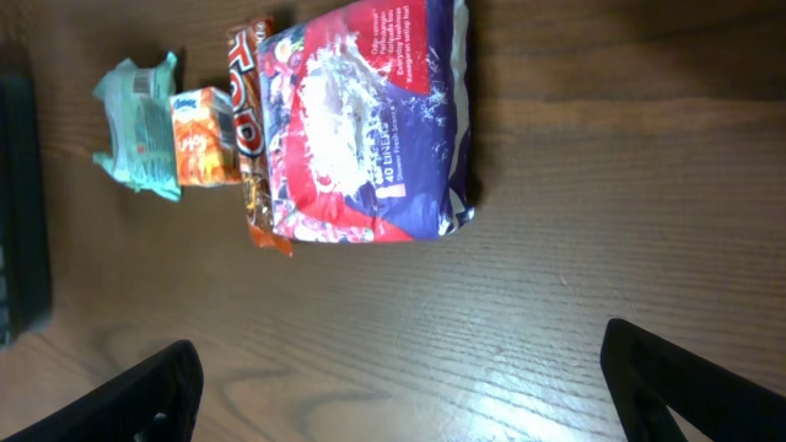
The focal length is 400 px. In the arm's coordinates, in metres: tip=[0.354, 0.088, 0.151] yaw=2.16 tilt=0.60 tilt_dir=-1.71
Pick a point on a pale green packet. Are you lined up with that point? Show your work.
Pale green packet: at (135, 90)
Where the gripper would land if it went straight down: (510, 269)
Gap right in the picture ≈ -0.298 m
Gap up in the picture ≈ 0.130 m
Picture right, in the arm's axes = (cos(yaw), sin(yaw)) = (cos(2.16), sin(2.16)) = (-0.556, 0.831)
Picture up, in the arm's axes = (-sin(yaw), cos(yaw)) = (-0.831, -0.556)
Move = gap right × picture right + gap up × picture up = -0.298 × (-0.556, 0.831) + 0.130 × (-0.831, -0.556) = (0.058, -0.320) m
Goal = tip + move = (0.354, 0.088) + (0.058, -0.320) = (0.412, -0.232) m
Distance to move = √(0.058² + (-0.320)²) = 0.325 m
Lined up (within 0.02 m)? 0.325 ≥ 0.02, so no
